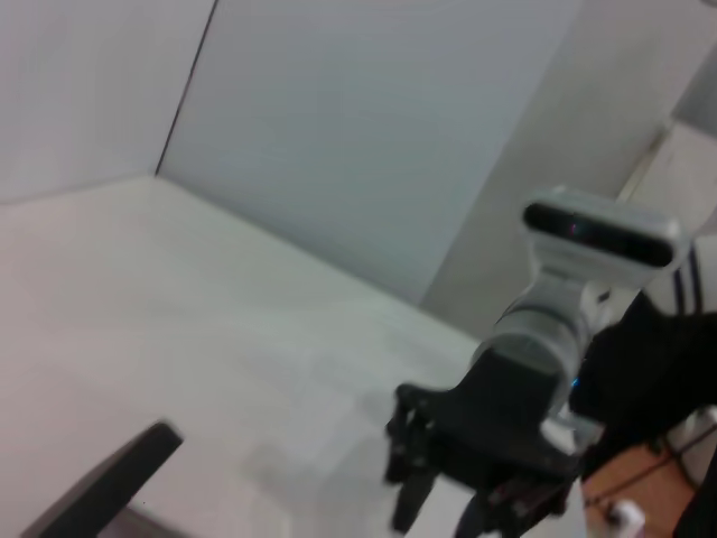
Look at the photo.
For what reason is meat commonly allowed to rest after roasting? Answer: Resting allows the juices to redistribute, so that the meat remains moist when it is carved.
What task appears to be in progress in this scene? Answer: No specific task is evident, although a robotic arm is positioned over an apparently empty surface.
Work out how far the spot at (277, 497) is from the camera's viewpoint. Answer in inches. A rough figure will do. Just the number. Answer: 17
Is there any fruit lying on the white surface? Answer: No, there is no fruit visible on the white surface.
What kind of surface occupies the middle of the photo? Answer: A plain white tabletop.
